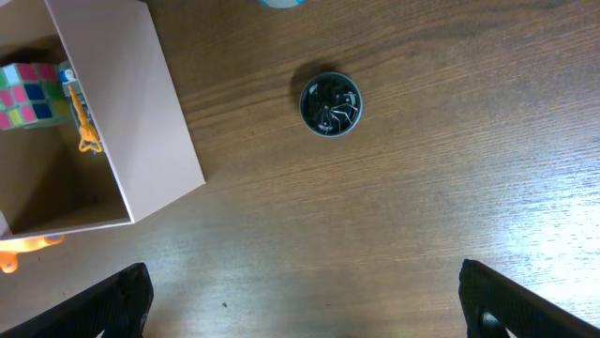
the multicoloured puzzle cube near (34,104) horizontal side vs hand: left
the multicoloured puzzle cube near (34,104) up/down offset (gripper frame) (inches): 0.1 up
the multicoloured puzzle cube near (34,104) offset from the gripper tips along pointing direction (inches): 9.1
